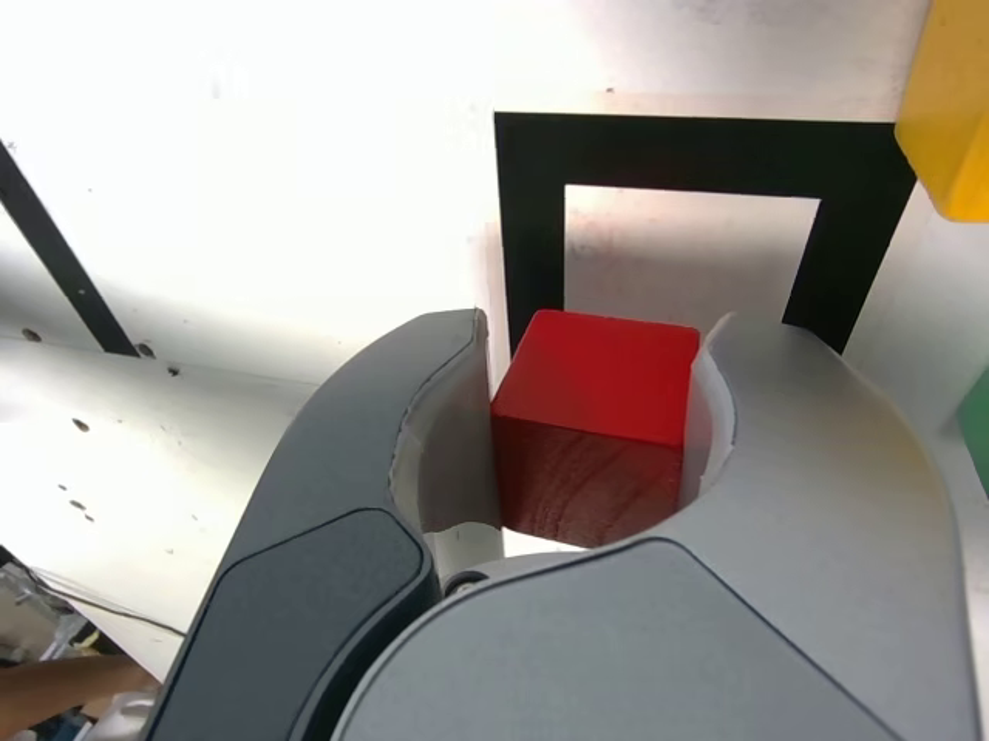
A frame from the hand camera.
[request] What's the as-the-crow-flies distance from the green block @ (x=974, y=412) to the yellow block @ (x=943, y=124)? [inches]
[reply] 3.9
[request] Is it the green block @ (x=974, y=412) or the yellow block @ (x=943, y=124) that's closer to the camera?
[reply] yellow block
